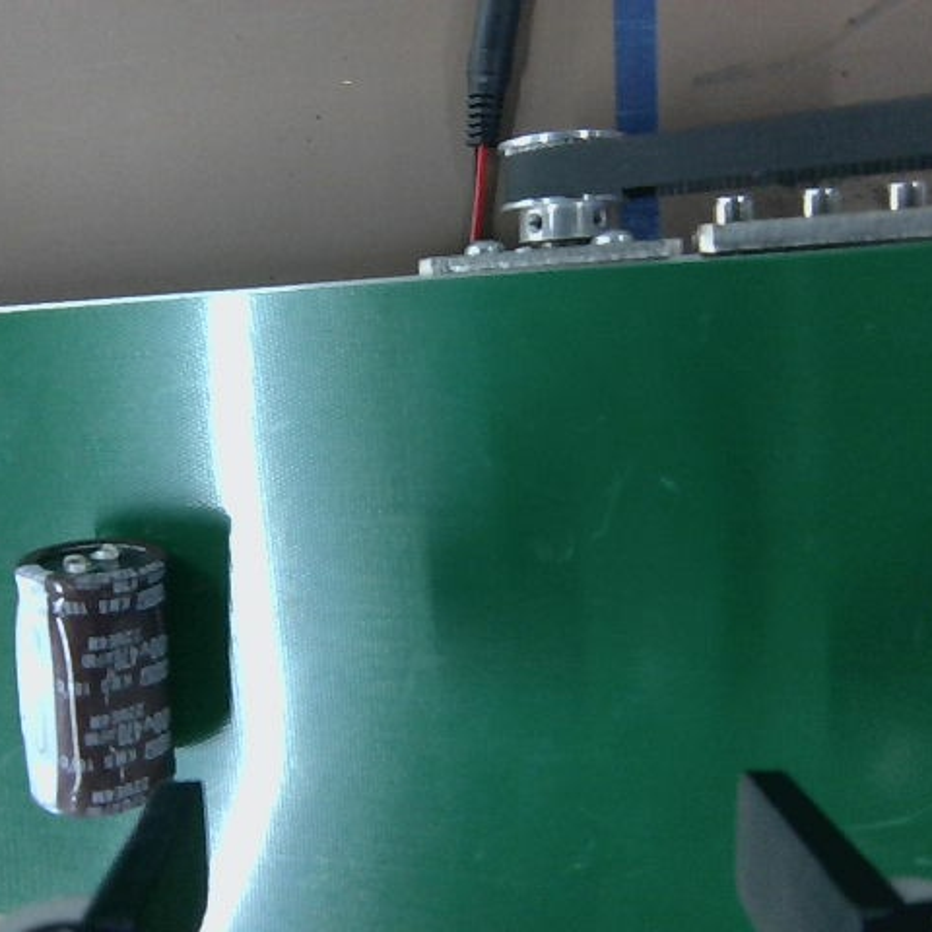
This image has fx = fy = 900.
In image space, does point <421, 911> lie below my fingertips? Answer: yes
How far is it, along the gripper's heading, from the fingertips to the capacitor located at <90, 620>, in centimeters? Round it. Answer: 3 cm
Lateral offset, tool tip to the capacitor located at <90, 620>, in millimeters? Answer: 76 mm left
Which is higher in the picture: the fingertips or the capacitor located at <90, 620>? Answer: the capacitor located at <90, 620>
